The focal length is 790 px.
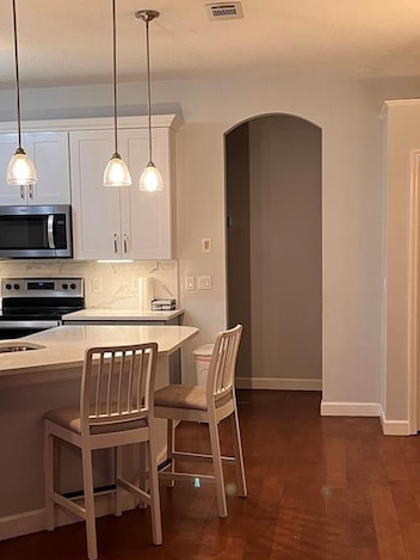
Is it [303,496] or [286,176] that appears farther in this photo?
[286,176]

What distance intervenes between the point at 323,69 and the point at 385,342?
2135 millimetres

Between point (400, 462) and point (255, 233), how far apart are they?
304cm

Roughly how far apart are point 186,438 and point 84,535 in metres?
1.97

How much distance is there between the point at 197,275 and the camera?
6.50 m

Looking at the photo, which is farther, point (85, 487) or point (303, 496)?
point (303, 496)

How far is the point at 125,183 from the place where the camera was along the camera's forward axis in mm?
4237

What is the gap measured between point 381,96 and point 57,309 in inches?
121

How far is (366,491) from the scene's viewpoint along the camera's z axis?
176 inches

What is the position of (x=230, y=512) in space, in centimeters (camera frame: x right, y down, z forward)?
(11, 123, 413)

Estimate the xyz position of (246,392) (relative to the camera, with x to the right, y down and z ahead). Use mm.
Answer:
(341, 1058, 7410)

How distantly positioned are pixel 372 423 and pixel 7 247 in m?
3.19

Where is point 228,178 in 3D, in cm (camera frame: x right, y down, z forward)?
(17, -94, 747)

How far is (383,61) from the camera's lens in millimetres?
5971

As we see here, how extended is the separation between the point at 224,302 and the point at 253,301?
1082 millimetres

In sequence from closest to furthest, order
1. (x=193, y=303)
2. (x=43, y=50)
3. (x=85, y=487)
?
(x=85, y=487)
(x=43, y=50)
(x=193, y=303)

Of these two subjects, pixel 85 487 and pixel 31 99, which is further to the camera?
pixel 31 99

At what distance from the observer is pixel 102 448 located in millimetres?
3685

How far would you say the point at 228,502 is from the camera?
4.31 m

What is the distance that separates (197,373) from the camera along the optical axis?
6227 mm

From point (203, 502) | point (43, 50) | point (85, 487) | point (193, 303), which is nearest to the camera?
point (85, 487)

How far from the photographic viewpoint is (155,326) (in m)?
5.30

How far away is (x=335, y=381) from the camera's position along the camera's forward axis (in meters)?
6.36
